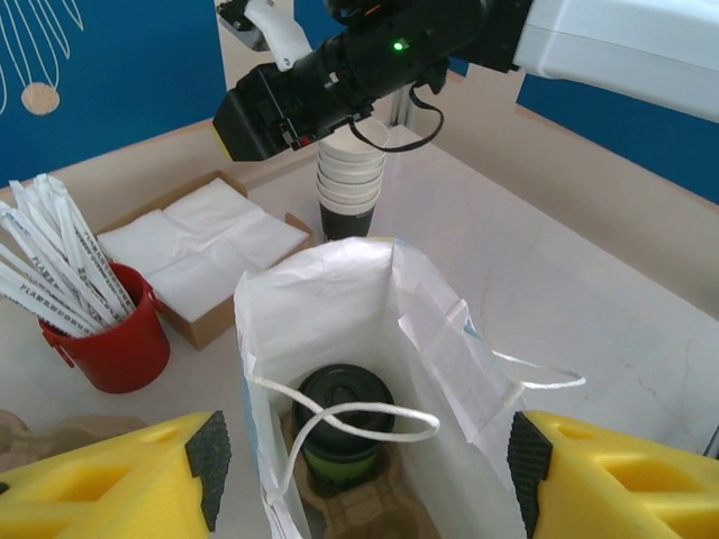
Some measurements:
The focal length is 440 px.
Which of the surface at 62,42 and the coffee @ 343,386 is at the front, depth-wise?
Of the coffee @ 343,386 and the surface at 62,42, the one nearer the lens is the coffee @ 343,386.
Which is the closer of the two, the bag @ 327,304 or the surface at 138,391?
Between the bag @ 327,304 and the surface at 138,391, the one closer to the camera is the bag @ 327,304.
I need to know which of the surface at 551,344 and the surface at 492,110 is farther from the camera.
Of the pair the surface at 551,344 and the surface at 492,110, the one farther out is the surface at 492,110.
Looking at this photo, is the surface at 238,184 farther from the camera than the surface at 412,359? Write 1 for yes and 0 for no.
1
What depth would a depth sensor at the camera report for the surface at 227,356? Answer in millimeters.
Seen from the camera, the surface at 227,356 lies at a depth of 533 millimetres.
